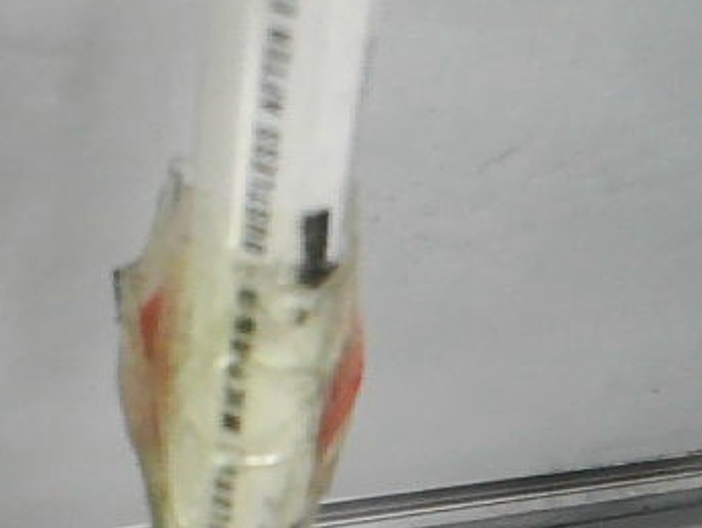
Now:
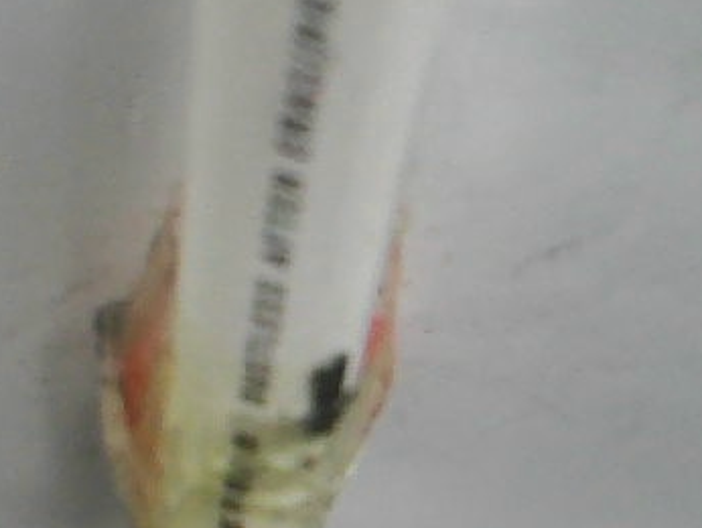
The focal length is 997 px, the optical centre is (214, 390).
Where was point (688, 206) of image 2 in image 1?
[575, 123]
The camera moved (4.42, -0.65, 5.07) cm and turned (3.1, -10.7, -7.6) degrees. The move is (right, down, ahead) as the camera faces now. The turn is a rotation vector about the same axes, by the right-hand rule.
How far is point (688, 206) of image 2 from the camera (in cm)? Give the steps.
Match in image 1: (575, 123)
Lens distortion: small
Without the rotation = (575, 123) rotated by (-3.1, 10.7, 7.6) degrees = (830, 225)
Shift in x = 830 - 688 = 142 px
Pixels from centre = 830 - 214 = 616 px
Depth = (focal length · move right - pixels from centre · move ahead) / shift = (997 · 4.42 - 616 · 5.07) / 142 = (4406.74 - 3123.12) / 142 = 1283.62 / 142 = 9.0 cm
